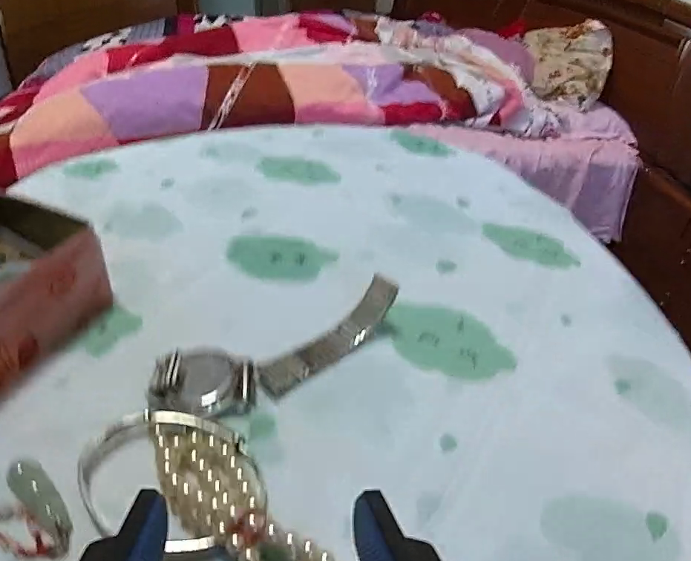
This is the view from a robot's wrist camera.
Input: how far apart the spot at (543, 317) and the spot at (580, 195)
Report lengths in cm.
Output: 108.0
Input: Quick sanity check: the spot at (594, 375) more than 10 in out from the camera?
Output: No.
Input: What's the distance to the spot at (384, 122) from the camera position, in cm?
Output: 96.3
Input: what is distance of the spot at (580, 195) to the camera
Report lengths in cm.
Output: 112.9
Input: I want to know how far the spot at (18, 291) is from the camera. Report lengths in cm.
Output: 16.9
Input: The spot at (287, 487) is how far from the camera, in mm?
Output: 150
